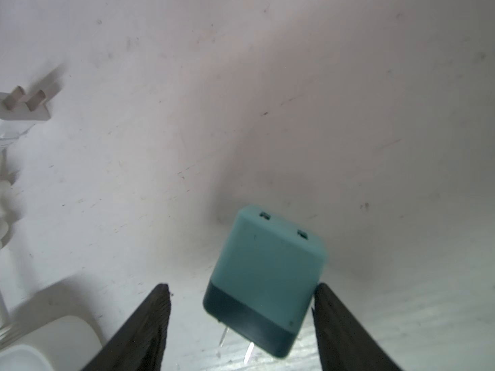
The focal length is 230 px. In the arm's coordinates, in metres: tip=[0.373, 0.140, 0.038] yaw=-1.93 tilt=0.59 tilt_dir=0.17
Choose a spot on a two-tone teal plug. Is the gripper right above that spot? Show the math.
Two-tone teal plug: pixel (264, 281)
Spot straight below the gripper: (239, 294)
Error right in the image ≈ 0.011 m
Error up in the image ≈ 0.007 m
Image right, in the arm's axes = (cos(yaw), sin(yaw)) = (cos(-1.93), sin(-1.93)) = (-0.352, -0.936)
Image up, in the arm's axes = (-sin(yaw), cos(yaw)) = (0.936, -0.352)
Move = error right × image right + error up × image up = 0.011 × (-0.352, -0.936) + 0.007 × (0.936, -0.352) = (0.003, -0.013) m
Goal = tip + move = (0.373, 0.140) + (0.003, -0.013) = (0.376, 0.127) m
Length of the move = √(0.003² + (-0.013)²) = 0.013 m
Lined up (within 0.02 m)? 0.013 < 0.02, so yes
